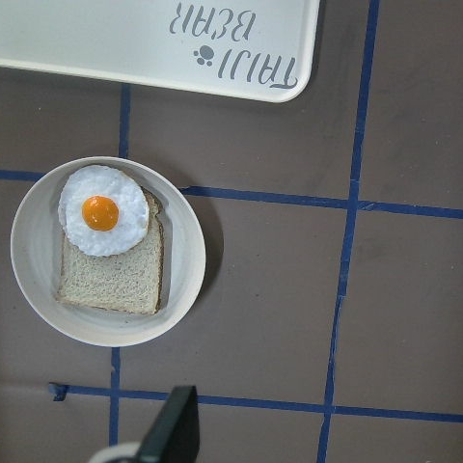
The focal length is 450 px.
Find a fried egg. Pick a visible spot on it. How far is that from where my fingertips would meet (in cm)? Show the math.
Where the fingertips would meet: at (331, 393), depth ≈ 16.0 cm
Fried egg: at (101, 204), depth ≈ 44.4 cm
Forward = object depth - fingertip depth = 44.4 - 16.0 = 28.4 cm
Right of the fingertips ≈ -20.6 cm
Down from the fingertips ≈ -8.4 cm
Straight-line distance = √(forward² + right² + down²) = √(28.4² + (-20.6)² + (-8.4)²) = 36.1 cm
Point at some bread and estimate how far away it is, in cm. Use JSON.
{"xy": [123, 282], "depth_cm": 47.0}
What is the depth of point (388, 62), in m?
0.455
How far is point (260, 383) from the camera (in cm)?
51.0
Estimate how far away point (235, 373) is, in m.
0.508
